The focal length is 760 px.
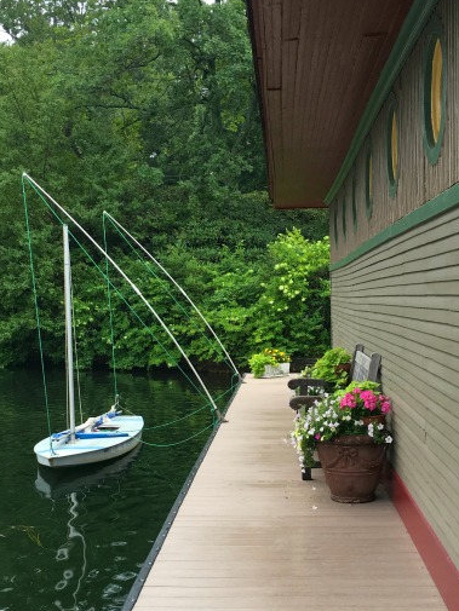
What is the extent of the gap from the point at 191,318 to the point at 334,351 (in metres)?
15.4

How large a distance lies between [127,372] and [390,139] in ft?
72.3

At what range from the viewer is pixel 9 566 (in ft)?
27.9

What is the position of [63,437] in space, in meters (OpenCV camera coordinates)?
(-2.65, 2.12, 12.14)

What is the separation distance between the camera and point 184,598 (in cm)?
497

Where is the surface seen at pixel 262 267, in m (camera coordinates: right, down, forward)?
(1.13, -1.27, 26.19)

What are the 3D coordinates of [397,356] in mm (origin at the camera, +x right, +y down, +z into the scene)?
(1543, 468, 6905)

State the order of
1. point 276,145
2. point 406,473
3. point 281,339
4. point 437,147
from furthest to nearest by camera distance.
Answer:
1. point 281,339
2. point 276,145
3. point 406,473
4. point 437,147

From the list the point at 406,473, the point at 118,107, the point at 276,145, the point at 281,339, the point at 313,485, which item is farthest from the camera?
the point at 118,107

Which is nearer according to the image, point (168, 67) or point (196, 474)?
point (196, 474)

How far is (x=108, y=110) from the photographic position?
31.4 metres

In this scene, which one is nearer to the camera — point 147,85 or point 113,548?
point 113,548

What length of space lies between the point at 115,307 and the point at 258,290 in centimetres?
578

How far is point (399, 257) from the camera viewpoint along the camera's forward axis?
6.78 m

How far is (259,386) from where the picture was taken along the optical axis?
17.7m

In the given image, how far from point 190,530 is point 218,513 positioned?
22.0 inches

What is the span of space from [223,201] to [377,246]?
21.5 meters

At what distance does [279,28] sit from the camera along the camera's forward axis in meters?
5.74

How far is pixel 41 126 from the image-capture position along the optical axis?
98.6 ft

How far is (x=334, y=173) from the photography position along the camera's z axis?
1295 cm

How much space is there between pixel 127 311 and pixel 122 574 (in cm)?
2100

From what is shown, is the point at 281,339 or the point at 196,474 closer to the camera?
the point at 196,474

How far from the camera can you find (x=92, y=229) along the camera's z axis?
99.2ft
